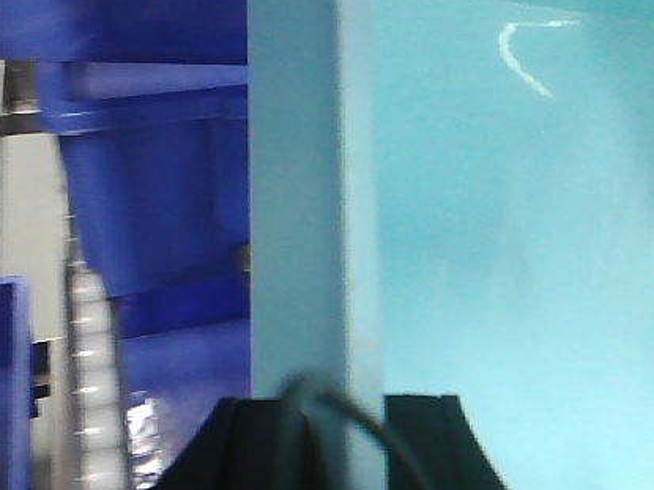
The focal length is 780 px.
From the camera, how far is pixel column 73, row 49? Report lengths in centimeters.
45.9cm
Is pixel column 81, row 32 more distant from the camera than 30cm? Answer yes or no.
yes
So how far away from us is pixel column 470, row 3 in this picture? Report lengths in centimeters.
23.2cm
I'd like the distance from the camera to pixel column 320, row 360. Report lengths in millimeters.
121mm
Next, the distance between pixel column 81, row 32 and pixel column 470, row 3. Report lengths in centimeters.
29.1cm
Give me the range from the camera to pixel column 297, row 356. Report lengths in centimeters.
13.8cm
